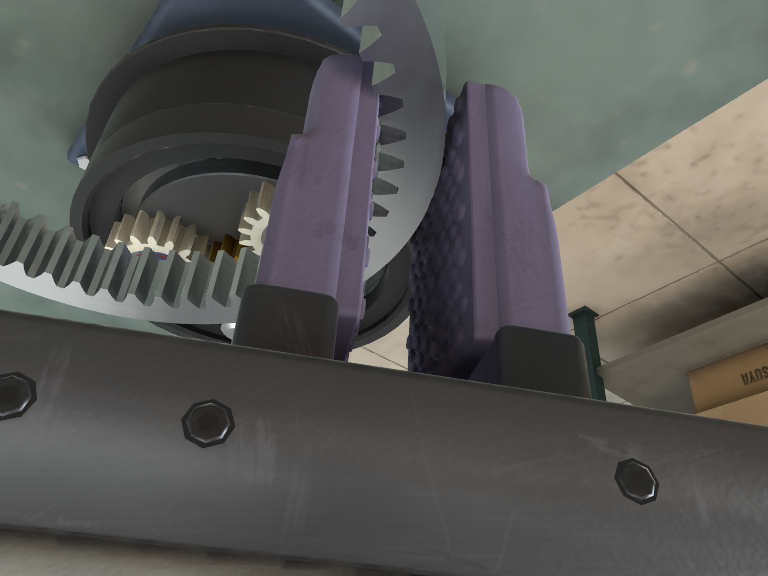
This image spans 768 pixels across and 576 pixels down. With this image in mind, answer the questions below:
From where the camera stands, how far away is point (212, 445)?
0.06 m

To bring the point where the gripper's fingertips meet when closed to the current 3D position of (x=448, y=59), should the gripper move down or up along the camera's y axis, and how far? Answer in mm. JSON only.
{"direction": "up", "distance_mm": 62}

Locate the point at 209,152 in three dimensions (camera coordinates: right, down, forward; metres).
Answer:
(-0.056, -0.043, 0.214)

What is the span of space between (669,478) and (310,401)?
3.8 cm

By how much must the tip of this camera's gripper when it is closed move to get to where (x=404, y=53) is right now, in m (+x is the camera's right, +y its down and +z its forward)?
(0.000, -0.008, -0.029)

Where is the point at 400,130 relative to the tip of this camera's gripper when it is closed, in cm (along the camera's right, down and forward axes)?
(0.0, -0.1, -1.4)

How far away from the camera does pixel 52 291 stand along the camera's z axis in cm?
15.6

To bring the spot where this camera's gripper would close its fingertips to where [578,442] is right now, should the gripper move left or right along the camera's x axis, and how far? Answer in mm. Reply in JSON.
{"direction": "right", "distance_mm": 17}

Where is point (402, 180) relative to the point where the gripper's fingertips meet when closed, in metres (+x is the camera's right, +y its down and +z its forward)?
(0.000, 0.007, -0.008)

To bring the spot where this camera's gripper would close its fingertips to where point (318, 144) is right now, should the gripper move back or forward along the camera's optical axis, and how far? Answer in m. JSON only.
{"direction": "back", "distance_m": 0.032}

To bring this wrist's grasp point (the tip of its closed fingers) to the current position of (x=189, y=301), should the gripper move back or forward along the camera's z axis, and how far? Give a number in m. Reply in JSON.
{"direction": "forward", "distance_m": 0.027}

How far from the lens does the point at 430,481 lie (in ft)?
0.21

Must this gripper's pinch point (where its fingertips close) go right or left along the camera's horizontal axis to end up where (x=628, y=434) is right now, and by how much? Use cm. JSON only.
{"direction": "right", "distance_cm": 2.3}

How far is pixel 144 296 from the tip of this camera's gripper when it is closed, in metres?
0.07

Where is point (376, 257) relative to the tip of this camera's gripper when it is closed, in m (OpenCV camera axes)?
(-0.005, 0.020, 0.010)

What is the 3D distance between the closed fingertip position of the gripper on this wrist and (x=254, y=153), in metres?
0.10

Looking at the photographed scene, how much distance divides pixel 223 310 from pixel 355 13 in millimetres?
84

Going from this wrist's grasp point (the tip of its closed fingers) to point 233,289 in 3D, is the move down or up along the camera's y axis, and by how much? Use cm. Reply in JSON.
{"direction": "down", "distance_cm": 2.7}

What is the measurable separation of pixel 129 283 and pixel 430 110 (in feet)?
0.30

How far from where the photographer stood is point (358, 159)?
0.320 ft
